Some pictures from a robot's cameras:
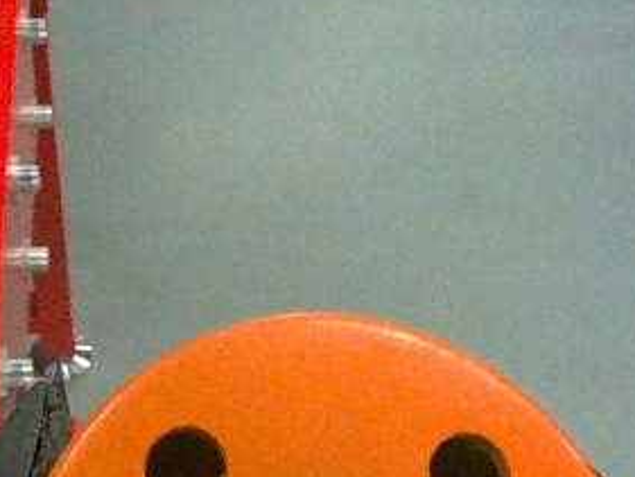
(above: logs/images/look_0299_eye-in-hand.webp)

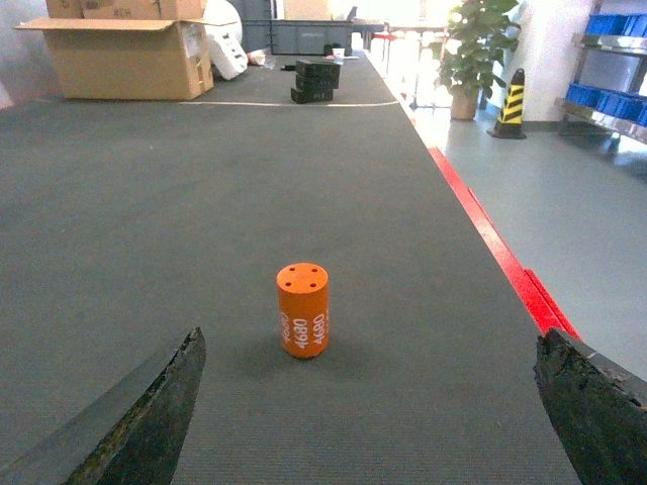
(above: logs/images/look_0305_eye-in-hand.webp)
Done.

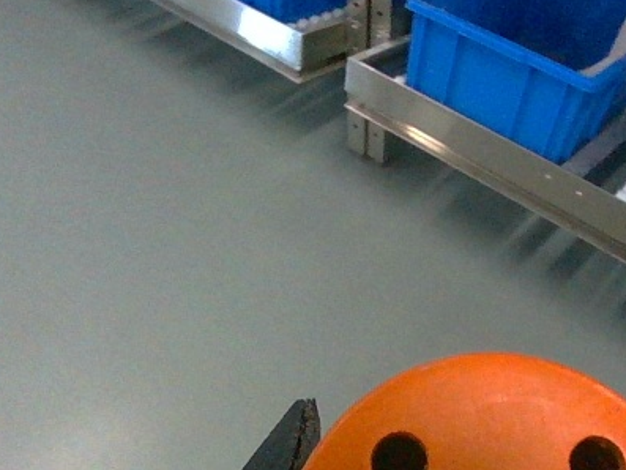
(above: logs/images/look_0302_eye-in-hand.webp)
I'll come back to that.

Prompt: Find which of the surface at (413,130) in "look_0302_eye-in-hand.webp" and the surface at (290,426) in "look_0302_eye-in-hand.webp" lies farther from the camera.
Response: The surface at (413,130) in "look_0302_eye-in-hand.webp".

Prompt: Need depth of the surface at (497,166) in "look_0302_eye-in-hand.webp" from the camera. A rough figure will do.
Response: Approx. 109 centimeters.

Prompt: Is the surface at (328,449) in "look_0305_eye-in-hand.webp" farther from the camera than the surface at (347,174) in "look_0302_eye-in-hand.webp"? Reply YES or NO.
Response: NO.

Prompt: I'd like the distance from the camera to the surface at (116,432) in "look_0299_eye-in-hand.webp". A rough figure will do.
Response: Approx. 7 centimeters.

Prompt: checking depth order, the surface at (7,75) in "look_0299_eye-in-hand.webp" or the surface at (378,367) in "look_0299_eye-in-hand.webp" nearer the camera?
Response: The surface at (378,367) in "look_0299_eye-in-hand.webp".

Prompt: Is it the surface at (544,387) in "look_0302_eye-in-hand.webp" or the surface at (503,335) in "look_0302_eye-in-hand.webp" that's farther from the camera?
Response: The surface at (503,335) in "look_0302_eye-in-hand.webp".

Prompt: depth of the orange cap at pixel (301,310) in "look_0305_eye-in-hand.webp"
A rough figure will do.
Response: Approx. 34 centimeters.

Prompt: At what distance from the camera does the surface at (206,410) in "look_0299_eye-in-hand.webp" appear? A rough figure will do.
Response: Approx. 7 centimeters.

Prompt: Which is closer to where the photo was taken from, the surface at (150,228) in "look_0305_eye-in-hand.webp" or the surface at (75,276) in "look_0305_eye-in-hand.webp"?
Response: The surface at (75,276) in "look_0305_eye-in-hand.webp".

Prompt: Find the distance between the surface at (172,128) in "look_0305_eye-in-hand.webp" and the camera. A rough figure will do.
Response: Approx. 109 centimeters.

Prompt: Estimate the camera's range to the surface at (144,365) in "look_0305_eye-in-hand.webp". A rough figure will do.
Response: Approx. 8 centimeters.

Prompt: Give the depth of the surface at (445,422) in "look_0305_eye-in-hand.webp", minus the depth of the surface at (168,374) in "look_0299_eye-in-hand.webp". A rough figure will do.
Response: 25 centimeters.

